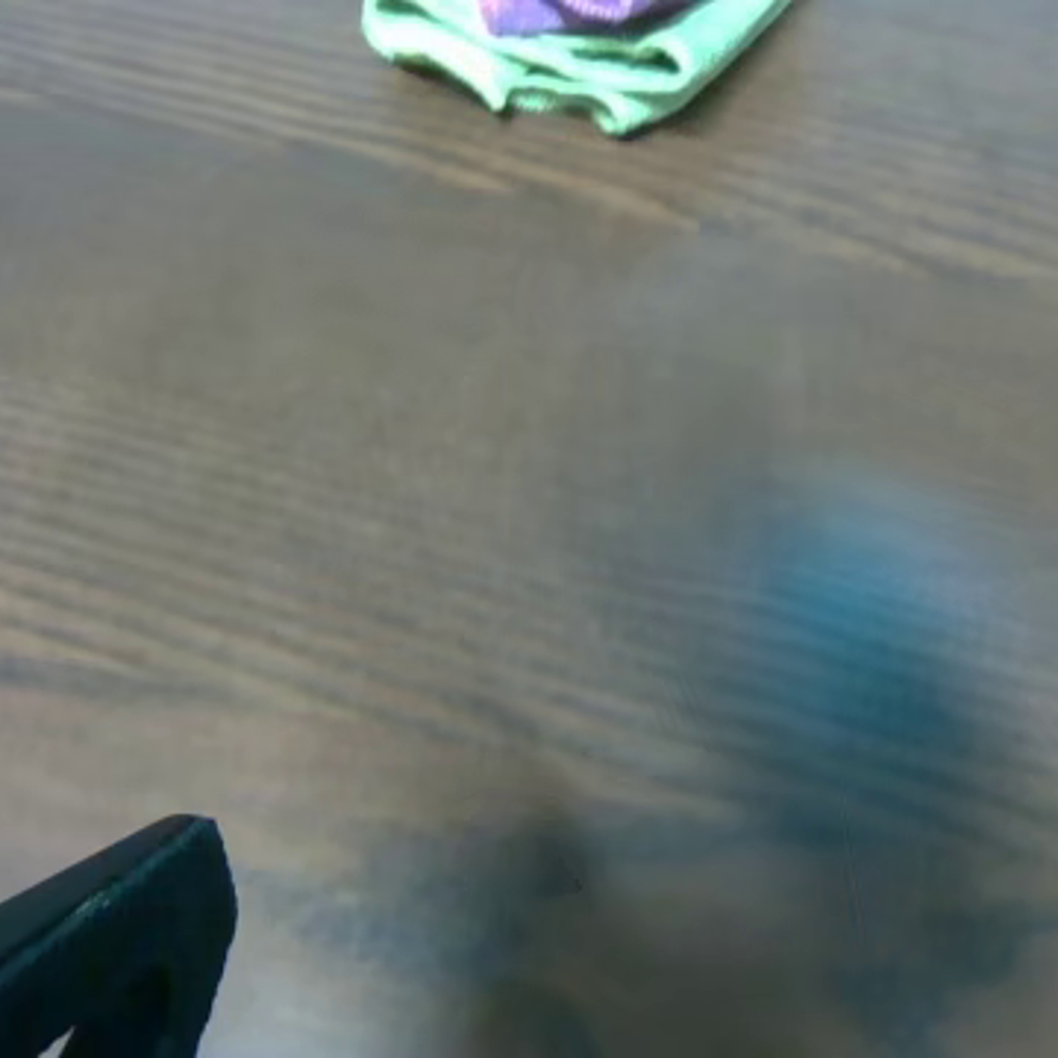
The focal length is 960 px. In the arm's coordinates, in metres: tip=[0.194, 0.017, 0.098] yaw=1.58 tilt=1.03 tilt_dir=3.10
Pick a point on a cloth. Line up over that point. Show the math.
Cloth: pixel (630, 74)
Where the gripper would land: (602, 1005)
Offset right in the image ≈ -0.004 m
Offset up in the image ≈ 0.264 m
Image right, in the arm's axes = (cos(yaw), sin(yaw)) = (cos(1.58), sin(1.58)) = (-0.009, 1.000)
Image up, in the arm's axes = (-sin(yaw), cos(yaw)) = (-1.000, -0.009)
Move = offset right × image right + offset up × image up = -0.004 × (-0.009, 1.000) + 0.264 × (-1.000, -0.009) = (-0.264, -0.006) m
New position = tip + move = (0.194, 0.017) + (-0.264, -0.006) = (-0.070, 0.011) m
Length of the move = √((-0.264)² + (-0.006)²) = 0.264 m
Lined up before moving (within 0.02 m)? 0.264 ≥ 0.02, so no
